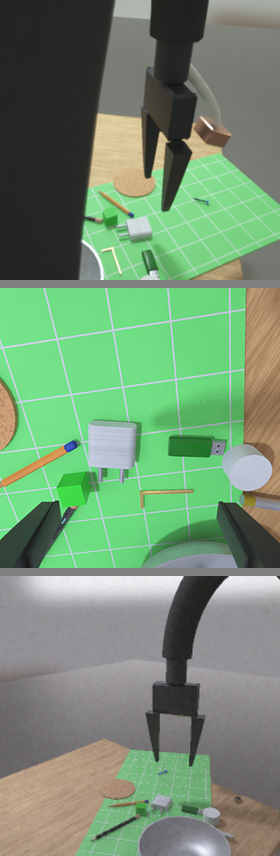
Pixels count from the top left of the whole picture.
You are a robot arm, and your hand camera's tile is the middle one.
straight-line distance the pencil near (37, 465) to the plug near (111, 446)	7 cm
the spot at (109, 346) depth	18 cm
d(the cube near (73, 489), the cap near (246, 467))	14 cm
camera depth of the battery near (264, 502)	22 cm
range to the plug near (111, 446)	19 cm
